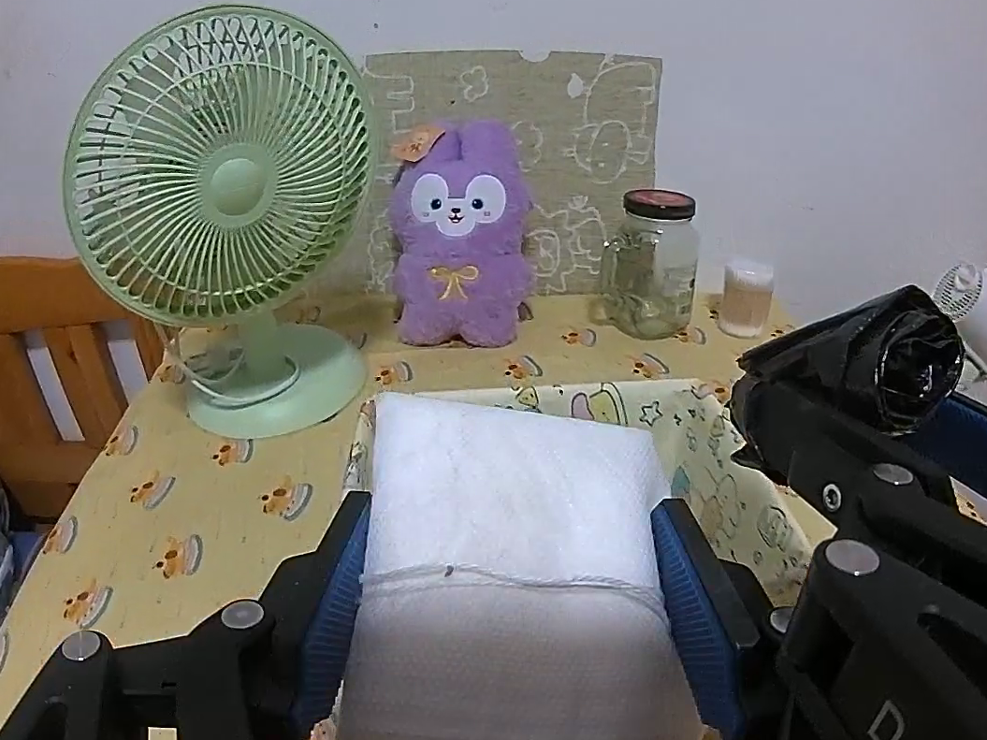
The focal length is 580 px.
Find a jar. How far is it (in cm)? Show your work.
Pixel: (650, 268)
Endpoints: (642, 338), (659, 190)
Apparent size = √((659 − 642)² + (338 − 190)²) = 149 px
Physical size ≈ 14.9 cm
Distance = focal length × physical size / apparent size = 580 × 14.9 / 149 = 58.0 cm
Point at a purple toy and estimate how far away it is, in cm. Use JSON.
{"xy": [457, 239], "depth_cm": 51.8}
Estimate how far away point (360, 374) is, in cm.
50.0
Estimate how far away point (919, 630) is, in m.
0.04
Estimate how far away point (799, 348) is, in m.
0.11
